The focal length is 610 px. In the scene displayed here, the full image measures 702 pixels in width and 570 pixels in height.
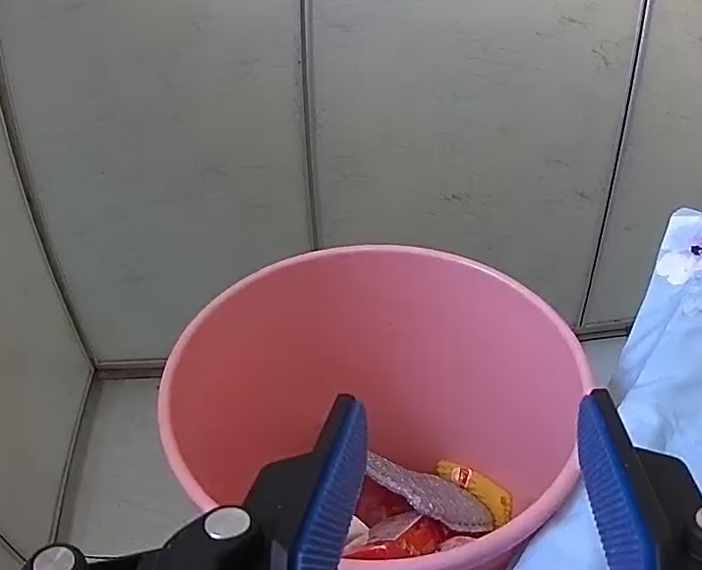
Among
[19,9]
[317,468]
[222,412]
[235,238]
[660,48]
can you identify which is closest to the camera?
[317,468]

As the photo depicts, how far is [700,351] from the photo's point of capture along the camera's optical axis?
0.308 m

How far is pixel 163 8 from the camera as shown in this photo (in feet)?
1.939

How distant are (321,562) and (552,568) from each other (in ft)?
0.572

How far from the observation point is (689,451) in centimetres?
26.1

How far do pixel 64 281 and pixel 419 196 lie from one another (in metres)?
0.517

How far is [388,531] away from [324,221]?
491mm

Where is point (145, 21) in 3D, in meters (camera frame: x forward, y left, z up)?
(0.598, 0.239, 0.281)

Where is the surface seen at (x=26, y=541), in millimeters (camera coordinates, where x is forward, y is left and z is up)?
(617, 410, -306)

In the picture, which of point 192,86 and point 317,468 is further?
point 192,86

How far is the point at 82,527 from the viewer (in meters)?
0.750

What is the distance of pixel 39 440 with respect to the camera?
2.325 feet

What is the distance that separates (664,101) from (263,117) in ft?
1.655

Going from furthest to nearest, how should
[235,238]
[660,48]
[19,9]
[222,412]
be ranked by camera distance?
[235,238] → [660,48] → [19,9] → [222,412]

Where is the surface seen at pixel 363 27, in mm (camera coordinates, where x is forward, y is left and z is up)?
(619, -5, 279)

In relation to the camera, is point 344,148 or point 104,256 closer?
point 344,148

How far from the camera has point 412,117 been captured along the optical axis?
690mm

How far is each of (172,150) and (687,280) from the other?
1.895 ft

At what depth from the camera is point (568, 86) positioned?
0.669m

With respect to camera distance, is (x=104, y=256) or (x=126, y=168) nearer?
(x=126, y=168)

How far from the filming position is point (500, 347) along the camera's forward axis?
0.374 m

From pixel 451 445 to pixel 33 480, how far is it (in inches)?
21.69

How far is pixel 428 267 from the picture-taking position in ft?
1.275
